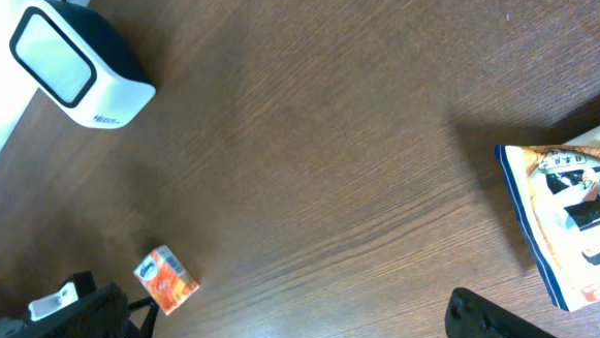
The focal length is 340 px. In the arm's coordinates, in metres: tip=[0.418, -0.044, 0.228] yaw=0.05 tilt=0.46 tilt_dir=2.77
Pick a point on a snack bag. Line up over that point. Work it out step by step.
Snack bag: pixel (560, 177)
Spot straight below the gripper: (393, 163)
Gap right in the image ≈ 0.110 m
Gap up in the image ≈ 0.009 m, ignoring height (the point only appears below the landing spot because of the viewpoint)
Image right, in the arm's axes = (cos(yaw), sin(yaw)) = (cos(0.05), sin(0.05)) = (0.999, 0.050)
Image up, in the arm's axes = (-sin(yaw), cos(yaw)) = (-0.050, 0.999)
Move = gap right * image right + gap up * image up = 0.110 * (0.999, 0.050) + 0.009 * (-0.050, 0.999) = (0.109, 0.014) m
New position = tip + move = (0.418, -0.044) + (0.109, 0.014) = (0.527, -0.030) m
Distance to move = sqrt(0.109^2 + 0.014^2) = 0.110 m
Lined up to begin with (within 0.02 m)? 0.110 >= 0.02, so no
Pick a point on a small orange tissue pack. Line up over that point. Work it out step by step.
Small orange tissue pack: pixel (160, 273)
Spot straight below the gripper: (393, 163)
Gap right in the image ≈ -0.277 m
Gap up in the image ≈ -0.168 m
Image right, in the arm's axes = (cos(yaw), sin(yaw)) = (cos(0.05), sin(0.05)) = (0.999, 0.050)
Image up, in the arm's axes = (-sin(yaw), cos(yaw)) = (-0.050, 0.999)
Move = gap right * image right + gap up * image up = -0.277 * (0.999, 0.050) + (-0.168) * (-0.050, 0.999) = (-0.268, -0.182) m
New position = tip + move = (0.418, -0.044) + (-0.268, -0.182) = (0.150, -0.226) m
Distance to move = sqrt((-0.268)^2 + (-0.182)^2) = 0.324 m
Lined up to begin with (within 0.02 m)? 0.324 >= 0.02, so no
